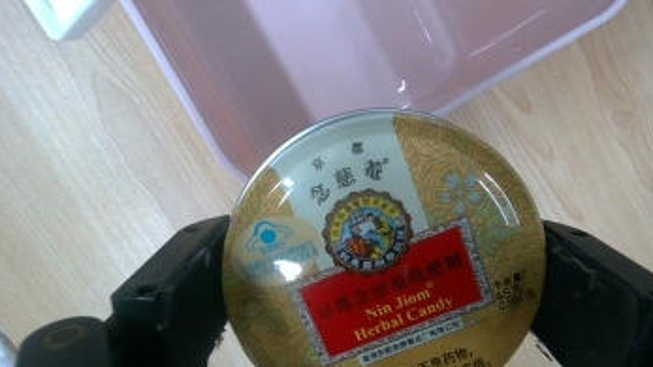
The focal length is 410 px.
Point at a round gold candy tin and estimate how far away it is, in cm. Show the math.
Location: (384, 260)
Endpoints: (224, 264), (544, 264)
Apparent size = 544 - 224 = 320 px
Physical size: about 6.5 cm
Distance from the camera = focal length * physical size / apparent size = 410 * 6.5 / 320 = 8.3 cm
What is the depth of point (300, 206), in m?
0.078
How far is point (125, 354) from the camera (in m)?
0.067
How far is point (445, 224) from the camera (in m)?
0.079
